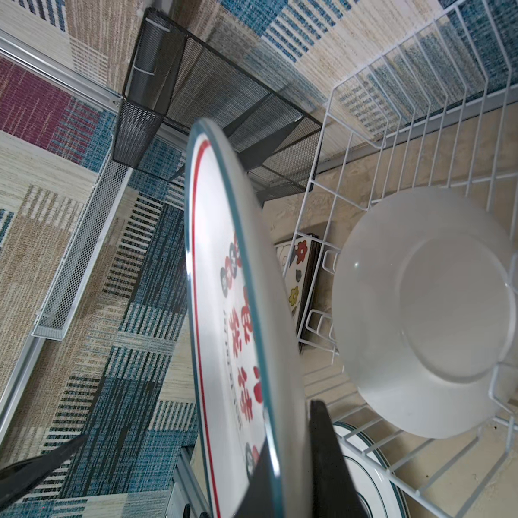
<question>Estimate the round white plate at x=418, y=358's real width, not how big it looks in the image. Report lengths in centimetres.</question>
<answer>15.3 centimeters</answer>
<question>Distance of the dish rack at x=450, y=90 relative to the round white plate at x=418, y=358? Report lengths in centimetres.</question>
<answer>37.3 centimeters</answer>
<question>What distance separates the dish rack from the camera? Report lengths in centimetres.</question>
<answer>41.3 centimeters</answer>
